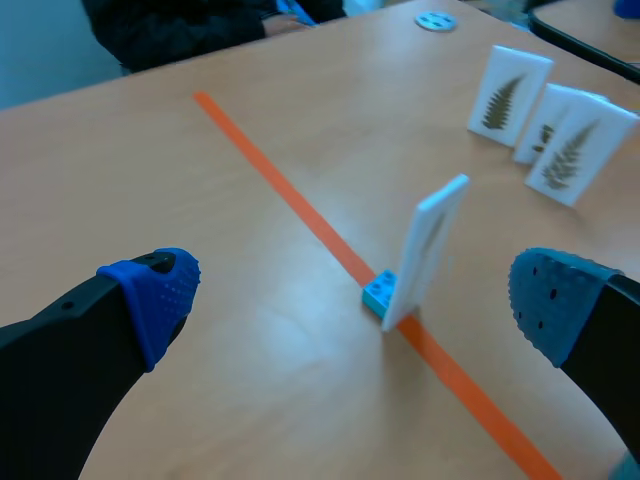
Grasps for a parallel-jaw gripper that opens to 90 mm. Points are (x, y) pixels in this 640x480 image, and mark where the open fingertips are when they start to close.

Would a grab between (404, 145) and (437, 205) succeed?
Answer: No

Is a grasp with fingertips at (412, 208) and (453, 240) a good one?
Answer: Yes

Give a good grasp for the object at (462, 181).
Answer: [[393, 256], [469, 201]]

